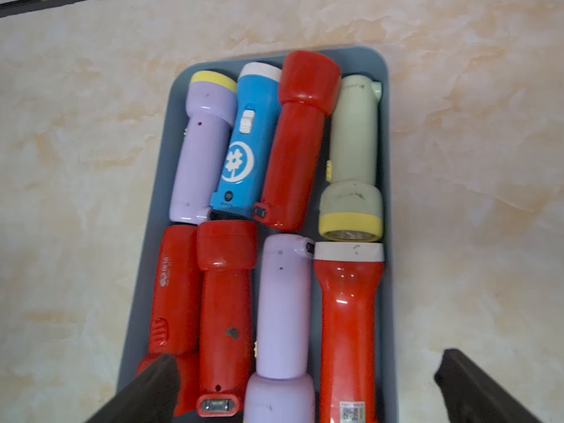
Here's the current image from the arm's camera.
Q1. Which is the more distant of the surface at (468,197) and the surface at (68,298)?
A1. The surface at (68,298).

Q2. Please report the distance between the lens and the surface at (138,137).
A2. Roughly 31.6 centimetres.

Q3. Which is closer to the camera if you compare the surface at (176,332) and the surface at (497,421)?
A3. The surface at (497,421).

Q4. The surface at (159,382) is how far from the camera?
A4. Roughly 8.5 centimetres.

Q5. Judge whether the surface at (230,278) lies more than 9.4 centimetres away from the camera.
A5. Yes.

